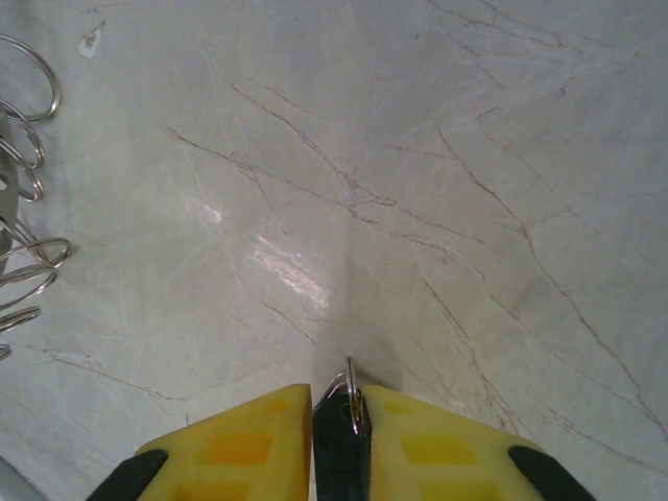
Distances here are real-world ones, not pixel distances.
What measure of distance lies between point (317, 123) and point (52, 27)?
8.1cm

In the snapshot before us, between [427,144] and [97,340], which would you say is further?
[97,340]

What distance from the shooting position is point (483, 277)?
0.301ft

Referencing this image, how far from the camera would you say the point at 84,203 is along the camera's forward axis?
121mm

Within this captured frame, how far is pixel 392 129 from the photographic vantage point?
0.296ft

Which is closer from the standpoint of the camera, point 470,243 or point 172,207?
point 470,243

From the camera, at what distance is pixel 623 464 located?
0.09 m

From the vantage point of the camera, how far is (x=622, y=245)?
8.2 cm

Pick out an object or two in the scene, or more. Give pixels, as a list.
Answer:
- keyring (26, 261)

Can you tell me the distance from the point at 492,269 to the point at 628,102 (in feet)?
0.13

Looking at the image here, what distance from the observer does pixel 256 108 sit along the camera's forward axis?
0.324ft

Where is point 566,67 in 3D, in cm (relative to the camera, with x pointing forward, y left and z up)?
(7.8, -4.6, 3.6)

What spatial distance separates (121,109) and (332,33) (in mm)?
61

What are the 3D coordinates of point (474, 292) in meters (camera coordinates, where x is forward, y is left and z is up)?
(0.093, -0.033, -0.009)

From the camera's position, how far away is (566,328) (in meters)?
0.09

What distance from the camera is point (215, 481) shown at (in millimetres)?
59

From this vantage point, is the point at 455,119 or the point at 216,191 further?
the point at 216,191

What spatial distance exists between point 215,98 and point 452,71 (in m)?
0.06
